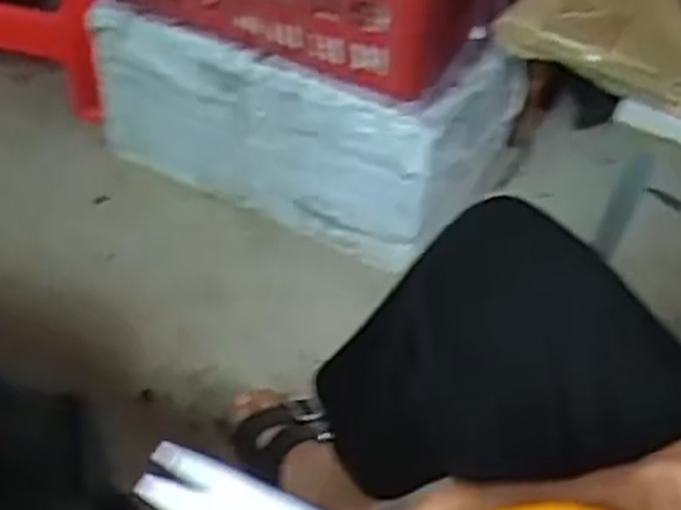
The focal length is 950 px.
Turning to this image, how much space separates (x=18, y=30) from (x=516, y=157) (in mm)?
699

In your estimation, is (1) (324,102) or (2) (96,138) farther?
(2) (96,138)

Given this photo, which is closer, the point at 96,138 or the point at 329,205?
the point at 329,205

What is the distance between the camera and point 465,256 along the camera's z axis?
57.3 centimetres

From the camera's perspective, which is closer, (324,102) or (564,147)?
(324,102)

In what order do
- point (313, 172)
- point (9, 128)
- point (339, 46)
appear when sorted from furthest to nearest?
point (9, 128) → point (313, 172) → point (339, 46)

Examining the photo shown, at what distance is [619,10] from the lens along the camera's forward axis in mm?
633

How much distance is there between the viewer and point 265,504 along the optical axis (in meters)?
0.329

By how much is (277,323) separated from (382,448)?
1.654 ft

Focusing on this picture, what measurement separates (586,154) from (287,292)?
1.556 ft

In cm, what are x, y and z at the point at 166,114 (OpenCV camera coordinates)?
(-22.1, -17.9, 120.0)

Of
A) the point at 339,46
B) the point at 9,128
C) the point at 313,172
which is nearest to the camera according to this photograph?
the point at 339,46

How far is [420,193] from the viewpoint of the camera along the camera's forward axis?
3.666ft

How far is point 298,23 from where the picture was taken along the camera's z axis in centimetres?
102.9

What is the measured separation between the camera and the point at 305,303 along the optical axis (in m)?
1.217

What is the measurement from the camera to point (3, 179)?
1.210 meters

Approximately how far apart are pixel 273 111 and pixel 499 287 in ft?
1.944

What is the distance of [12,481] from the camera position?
2.361 ft

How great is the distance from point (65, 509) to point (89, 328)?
399mm

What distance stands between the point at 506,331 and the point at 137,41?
27.30 inches

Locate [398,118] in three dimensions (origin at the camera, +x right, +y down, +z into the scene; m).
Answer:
(0.064, -0.150, 1.030)

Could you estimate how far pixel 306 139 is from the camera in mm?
1125

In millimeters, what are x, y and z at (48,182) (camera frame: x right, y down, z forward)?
(-377, -94, 1225)
